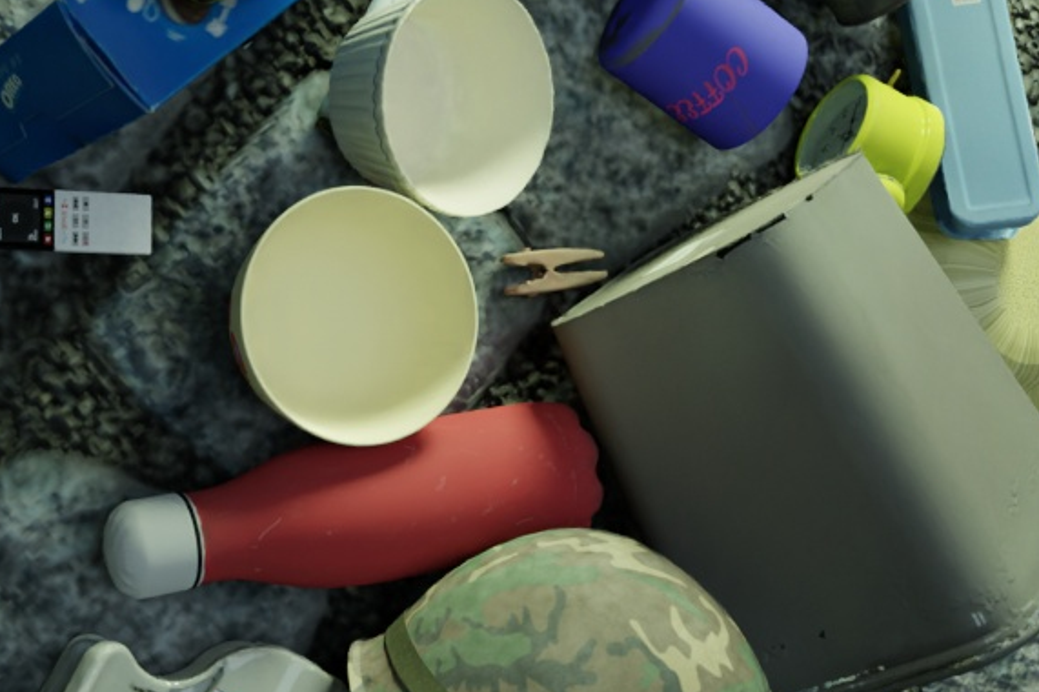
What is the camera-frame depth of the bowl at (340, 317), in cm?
78.9
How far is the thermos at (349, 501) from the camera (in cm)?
78.8
